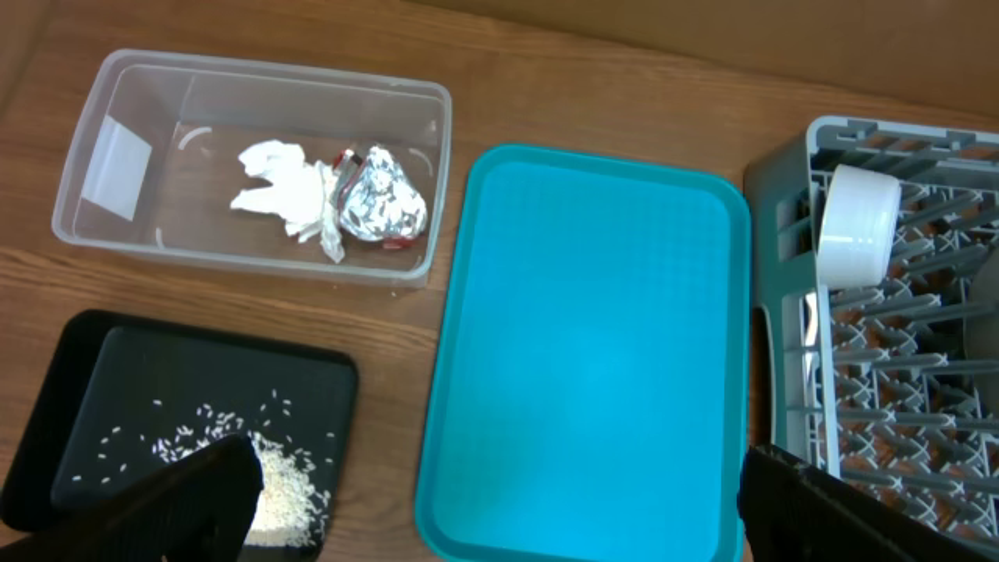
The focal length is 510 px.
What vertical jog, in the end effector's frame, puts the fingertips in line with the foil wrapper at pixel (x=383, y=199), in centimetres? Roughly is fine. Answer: 7cm down.
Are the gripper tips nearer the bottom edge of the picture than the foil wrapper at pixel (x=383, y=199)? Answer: Yes.
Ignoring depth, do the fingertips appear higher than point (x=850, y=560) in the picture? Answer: Yes.
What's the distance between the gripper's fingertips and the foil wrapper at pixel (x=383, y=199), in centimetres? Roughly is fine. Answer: 43cm.
